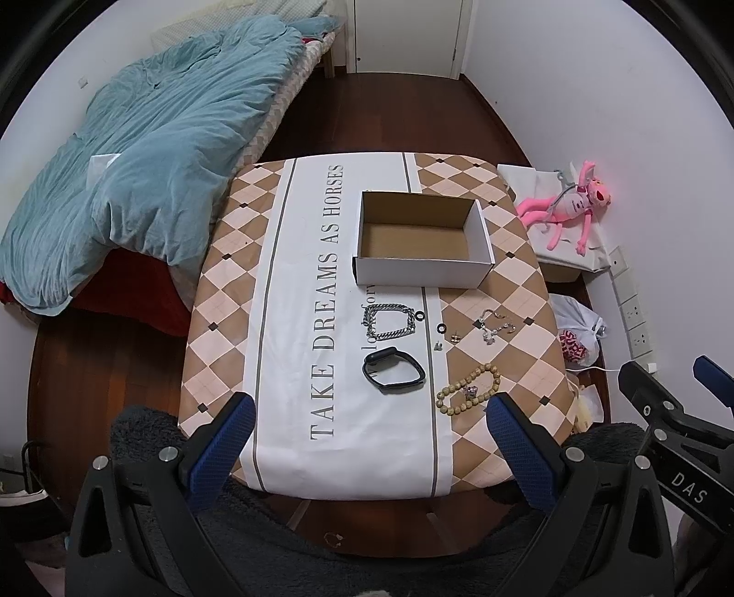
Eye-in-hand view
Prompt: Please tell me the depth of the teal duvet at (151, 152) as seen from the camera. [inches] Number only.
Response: 12.6

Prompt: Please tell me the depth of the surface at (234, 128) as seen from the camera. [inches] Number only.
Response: 17.9

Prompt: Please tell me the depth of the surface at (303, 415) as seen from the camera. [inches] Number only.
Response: 12.7

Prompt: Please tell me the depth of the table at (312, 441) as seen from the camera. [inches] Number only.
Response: 12.2

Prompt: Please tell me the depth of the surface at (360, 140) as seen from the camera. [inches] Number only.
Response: 48.2

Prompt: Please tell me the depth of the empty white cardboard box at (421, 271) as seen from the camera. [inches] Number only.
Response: 13.9

